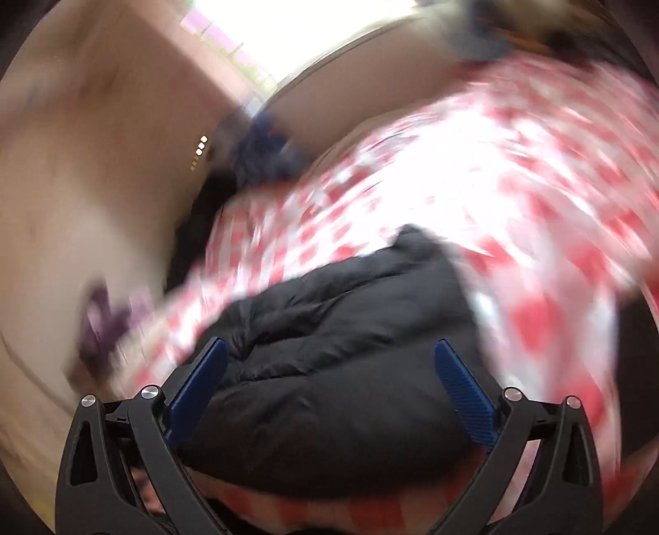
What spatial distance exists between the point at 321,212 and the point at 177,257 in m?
0.749

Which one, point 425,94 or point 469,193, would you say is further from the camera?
point 425,94

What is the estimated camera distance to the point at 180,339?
2.171 feet

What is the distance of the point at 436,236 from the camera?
370 millimetres

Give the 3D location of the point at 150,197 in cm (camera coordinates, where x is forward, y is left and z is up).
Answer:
(118.0, 102.2, 41.5)

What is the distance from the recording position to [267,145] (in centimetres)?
114.7

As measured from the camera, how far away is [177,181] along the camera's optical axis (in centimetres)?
139.3

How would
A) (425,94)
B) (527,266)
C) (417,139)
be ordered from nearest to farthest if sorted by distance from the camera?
(527,266) → (417,139) → (425,94)

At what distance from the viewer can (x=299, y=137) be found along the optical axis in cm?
120.6

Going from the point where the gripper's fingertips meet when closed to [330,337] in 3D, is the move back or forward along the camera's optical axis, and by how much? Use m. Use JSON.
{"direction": "forward", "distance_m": 0.157}

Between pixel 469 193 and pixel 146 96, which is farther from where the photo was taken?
pixel 146 96

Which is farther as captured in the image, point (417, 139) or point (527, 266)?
point (417, 139)

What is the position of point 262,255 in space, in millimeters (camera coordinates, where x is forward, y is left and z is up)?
(917, 234, 49)

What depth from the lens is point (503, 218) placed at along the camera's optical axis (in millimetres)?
290

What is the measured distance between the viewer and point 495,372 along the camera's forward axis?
0.186 meters

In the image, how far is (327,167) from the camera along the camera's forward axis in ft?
3.422

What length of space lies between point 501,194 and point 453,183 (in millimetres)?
121

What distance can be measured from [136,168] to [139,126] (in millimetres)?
323

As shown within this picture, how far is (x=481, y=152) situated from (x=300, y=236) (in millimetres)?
590

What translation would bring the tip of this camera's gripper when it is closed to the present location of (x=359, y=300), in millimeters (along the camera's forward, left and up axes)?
(182, -40, -2)

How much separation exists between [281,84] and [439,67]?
80.4 cm

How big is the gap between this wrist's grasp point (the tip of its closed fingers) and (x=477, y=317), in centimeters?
19.6

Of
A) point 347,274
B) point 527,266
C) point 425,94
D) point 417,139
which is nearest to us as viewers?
point 527,266

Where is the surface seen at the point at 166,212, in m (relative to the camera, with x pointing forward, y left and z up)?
(1.259, 0.943, 0.336)

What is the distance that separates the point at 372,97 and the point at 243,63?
2.444 ft

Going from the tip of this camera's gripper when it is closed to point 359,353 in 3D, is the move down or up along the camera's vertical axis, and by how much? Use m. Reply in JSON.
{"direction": "down", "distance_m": 0.053}

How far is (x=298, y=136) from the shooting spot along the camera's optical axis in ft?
3.950
